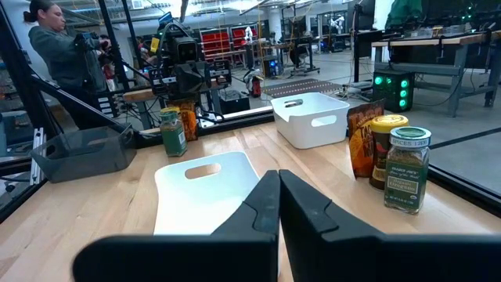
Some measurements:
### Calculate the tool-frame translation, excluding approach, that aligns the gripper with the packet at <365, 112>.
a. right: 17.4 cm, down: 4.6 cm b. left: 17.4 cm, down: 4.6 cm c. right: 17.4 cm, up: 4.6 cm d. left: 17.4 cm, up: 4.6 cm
a

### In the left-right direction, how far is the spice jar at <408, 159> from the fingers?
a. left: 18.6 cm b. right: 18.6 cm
b

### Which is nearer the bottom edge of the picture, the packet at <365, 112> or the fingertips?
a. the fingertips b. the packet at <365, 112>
a

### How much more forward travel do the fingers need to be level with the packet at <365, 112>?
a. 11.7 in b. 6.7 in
a

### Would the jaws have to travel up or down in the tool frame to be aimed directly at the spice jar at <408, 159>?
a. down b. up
a

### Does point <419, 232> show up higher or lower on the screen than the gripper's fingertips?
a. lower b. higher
a

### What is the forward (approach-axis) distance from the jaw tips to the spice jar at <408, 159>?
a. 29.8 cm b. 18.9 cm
b

